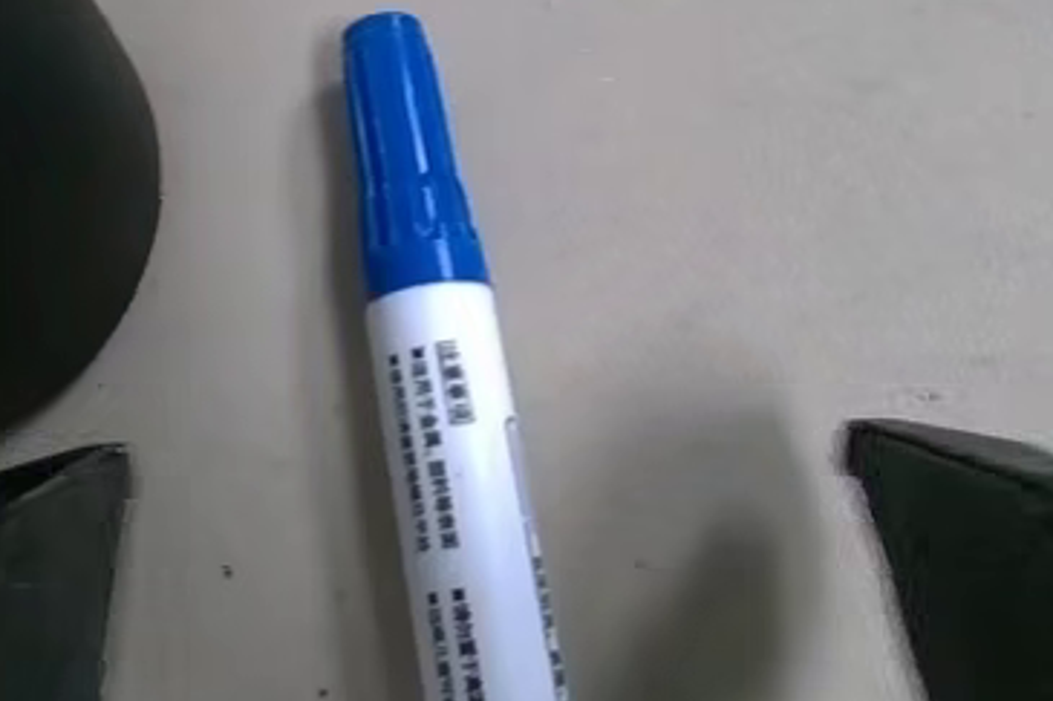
> Is a blue cap in the frame? True or false?
true
